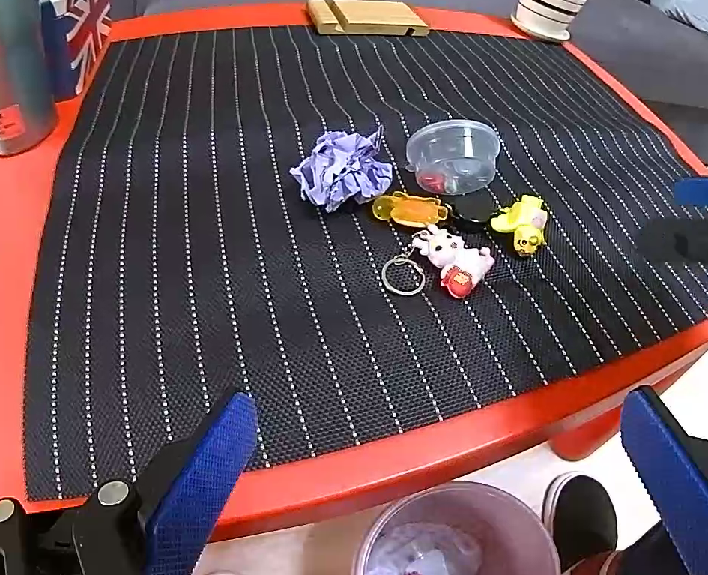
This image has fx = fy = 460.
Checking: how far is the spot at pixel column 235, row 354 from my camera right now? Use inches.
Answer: 8.4 inches.
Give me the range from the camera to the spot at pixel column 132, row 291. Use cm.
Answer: 22.7 centimeters.
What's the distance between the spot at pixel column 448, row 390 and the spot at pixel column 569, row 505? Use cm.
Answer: 54.3 centimeters.
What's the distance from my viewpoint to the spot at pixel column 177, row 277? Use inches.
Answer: 9.3 inches.
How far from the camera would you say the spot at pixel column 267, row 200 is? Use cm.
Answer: 27.6 centimeters.
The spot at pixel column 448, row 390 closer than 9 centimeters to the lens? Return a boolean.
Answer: False
